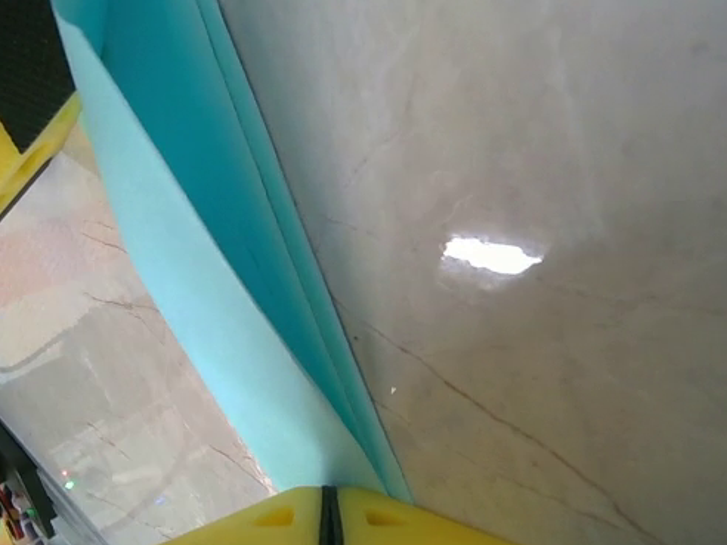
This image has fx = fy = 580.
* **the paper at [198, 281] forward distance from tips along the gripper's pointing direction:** 0.5 inches
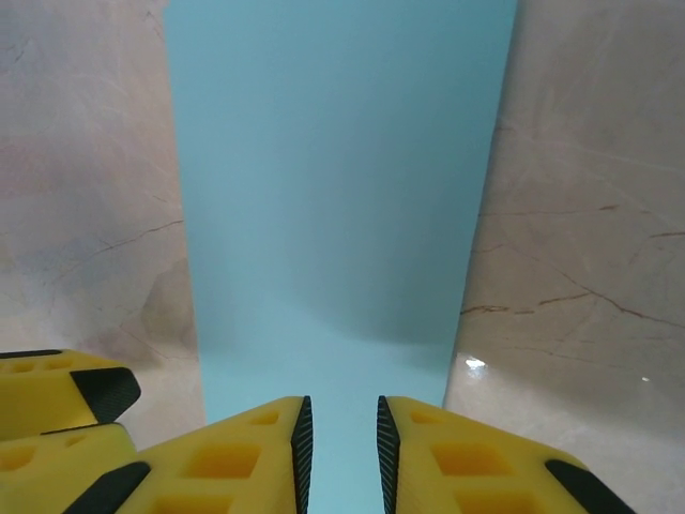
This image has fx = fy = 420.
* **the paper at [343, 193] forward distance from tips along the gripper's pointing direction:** 1.3 inches
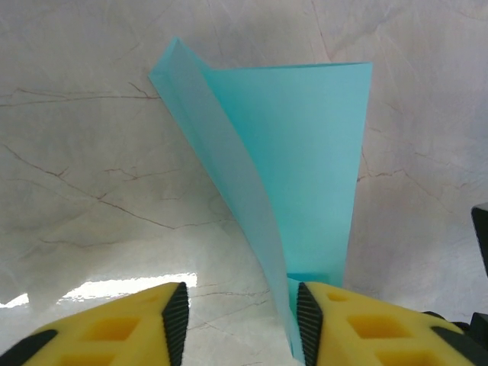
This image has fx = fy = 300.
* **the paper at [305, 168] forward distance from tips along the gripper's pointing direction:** 1.6 inches
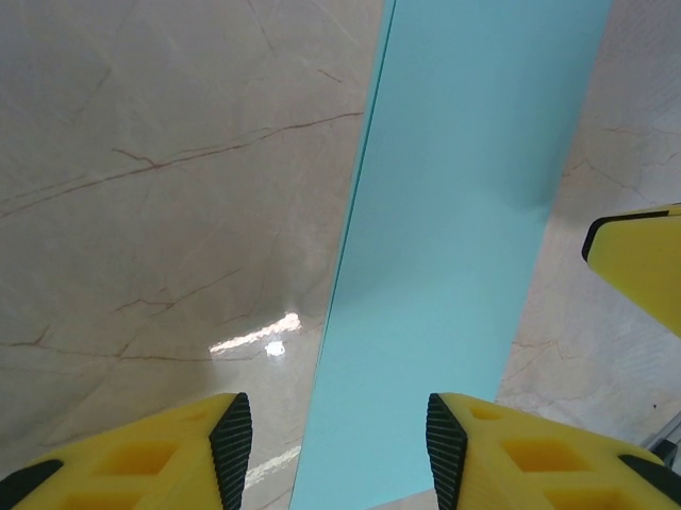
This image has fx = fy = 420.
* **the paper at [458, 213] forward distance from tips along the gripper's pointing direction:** 2.3 inches
